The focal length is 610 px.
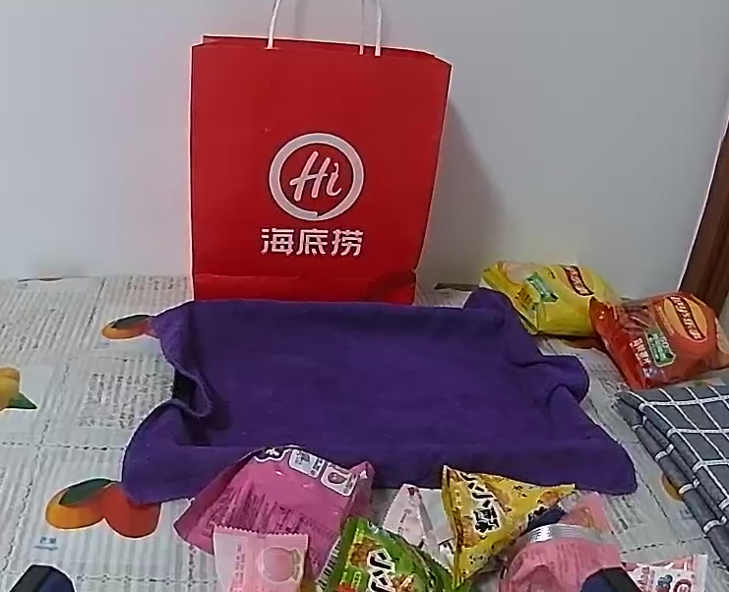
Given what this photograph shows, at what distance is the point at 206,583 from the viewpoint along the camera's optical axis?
0.327m

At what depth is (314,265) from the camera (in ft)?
1.923

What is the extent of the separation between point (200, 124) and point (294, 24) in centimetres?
17.4

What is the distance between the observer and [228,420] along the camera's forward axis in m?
0.460

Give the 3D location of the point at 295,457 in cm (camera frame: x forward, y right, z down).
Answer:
(35.0, -4.1, 9.6)

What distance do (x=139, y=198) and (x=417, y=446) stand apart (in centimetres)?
42.3

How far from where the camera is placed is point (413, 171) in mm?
559

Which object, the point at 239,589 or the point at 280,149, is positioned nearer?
the point at 239,589

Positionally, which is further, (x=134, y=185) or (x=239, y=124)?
(x=134, y=185)

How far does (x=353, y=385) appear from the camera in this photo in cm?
52.2

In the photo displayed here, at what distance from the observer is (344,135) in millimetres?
528

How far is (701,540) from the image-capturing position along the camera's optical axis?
40.7cm

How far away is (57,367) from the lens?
1.626 ft

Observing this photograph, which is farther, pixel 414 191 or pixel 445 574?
pixel 414 191

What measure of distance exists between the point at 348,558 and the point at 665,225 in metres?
0.699

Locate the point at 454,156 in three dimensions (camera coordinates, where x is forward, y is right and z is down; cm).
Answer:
(68.9, 10.4, -16.4)

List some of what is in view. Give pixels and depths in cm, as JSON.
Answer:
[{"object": "red chip bag", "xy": [668, 341], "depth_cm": 60.3}, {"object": "red paper bag", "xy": [319, 179], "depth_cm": 54.3}, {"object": "purple towel", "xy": [378, 395], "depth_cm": 51.7}, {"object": "yellow chip bag", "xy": [550, 297], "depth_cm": 64.4}]

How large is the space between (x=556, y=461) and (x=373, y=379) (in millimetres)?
180
